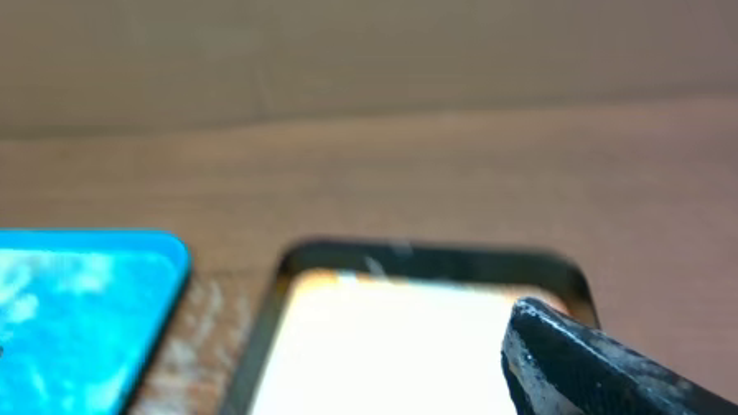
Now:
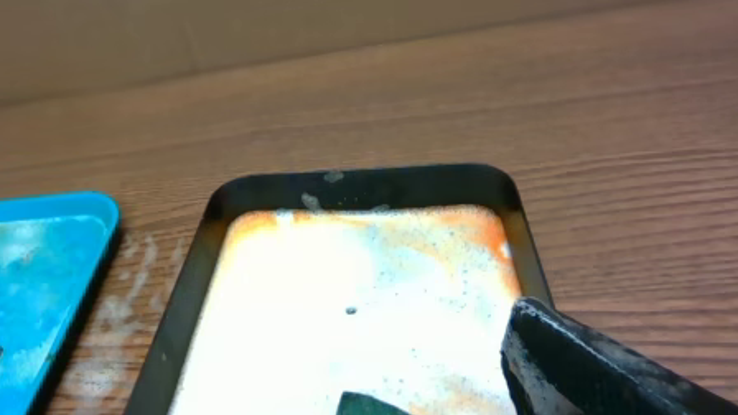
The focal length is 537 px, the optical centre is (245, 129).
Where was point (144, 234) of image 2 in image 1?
[209, 279]
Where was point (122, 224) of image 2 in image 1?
[190, 268]
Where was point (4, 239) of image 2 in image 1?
[78, 269]
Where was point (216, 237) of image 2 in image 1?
[280, 290]
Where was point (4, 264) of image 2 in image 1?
[77, 293]
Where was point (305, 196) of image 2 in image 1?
[368, 260]
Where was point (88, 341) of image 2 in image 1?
[154, 380]
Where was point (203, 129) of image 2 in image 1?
[268, 178]
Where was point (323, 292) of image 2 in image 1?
[384, 360]
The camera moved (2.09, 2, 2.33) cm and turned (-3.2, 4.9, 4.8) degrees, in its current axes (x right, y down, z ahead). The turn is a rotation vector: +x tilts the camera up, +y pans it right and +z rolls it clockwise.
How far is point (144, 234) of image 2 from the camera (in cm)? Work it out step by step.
In image 1: (209, 279)
Lens distortion: small
Corrected for the turn = (209, 279) rotated by (3.2, -4.9, -4.8) degrees = (175, 253)
Disparity in x = 175 - 144 = 31 px
Pixels from centre = 175 - 245 = -70 px
Depth = (focal length · move right - pixels from centre · move ahead) / disparity = (537 · 2.09 - (-70) · 2.33) / 31 = (1122.33 - (-163.1)) / 31 = 1285.43 / 31 = 41.5 cm
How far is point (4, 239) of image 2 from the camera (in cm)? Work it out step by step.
In image 1: (78, 269)
Lens distortion: small
Corrected for the turn = (78, 269) rotated by (3.2, -4.9, -4.8) degrees = (40, 257)
Disparity in x = 40 - 4 = 36 px
Pixels from centre = 40 - 245 = -205 px
Depth = (focal length · move right - pixels from centre · move ahead) / disparity = (537 · 2.09 - (-205) · 2.33) / 36 = (1122.33 - (-477.65)) / 36 = 1599.98 / 36 = 44.4 cm
